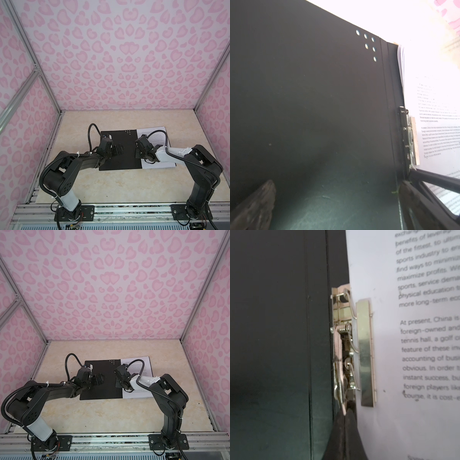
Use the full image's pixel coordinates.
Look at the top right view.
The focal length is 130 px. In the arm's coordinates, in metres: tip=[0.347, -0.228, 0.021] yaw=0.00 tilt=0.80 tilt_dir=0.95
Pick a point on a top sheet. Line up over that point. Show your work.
Top sheet: pixel (438, 129)
Spot straight below the gripper: (319, 179)
Gap right in the image ≈ 0.261 m
Gap up in the image ≈ 0.047 m
Image right, in the arm's axes = (cos(yaw), sin(yaw)) = (cos(0.00), sin(0.00)) = (1.000, 0.000)
Image up, in the arm's axes = (-sin(yaw), cos(yaw)) = (0.000, 1.000)
Move = gap right × image right + gap up × image up = 0.261 × (1.000, 0.000) + 0.047 × (0.000, 1.000) = (0.261, 0.047) m
Goal = tip + move = (0.347, -0.228) + (0.261, 0.047) = (0.608, -0.181) m
Length of the move = √(0.261² + 0.047²) = 0.265 m
Lined up to begin with (within 0.02 m)? 0.265 ≥ 0.02, so no
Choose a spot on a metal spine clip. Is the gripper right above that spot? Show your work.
Metal spine clip: pixel (412, 139)
Spot straight below the gripper: (319, 179)
Gap right in the image ≈ 0.155 m
Gap up in the image ≈ 0.031 m
Image right, in the arm's axes = (cos(yaw), sin(yaw)) = (cos(0.00), sin(0.00)) = (1.000, 0.000)
Image up, in the arm's axes = (-sin(yaw), cos(yaw)) = (0.000, 1.000)
Move = gap right × image right + gap up × image up = 0.155 × (1.000, 0.000) + 0.031 × (0.000, 1.000) = (0.155, 0.031) m
Goal = tip + move = (0.347, -0.228) + (0.155, 0.031) = (0.502, -0.197) m
Length of the move = √(0.155² + 0.031²) = 0.158 m
Lined up (within 0.02 m)? 0.158 ≥ 0.02, so no
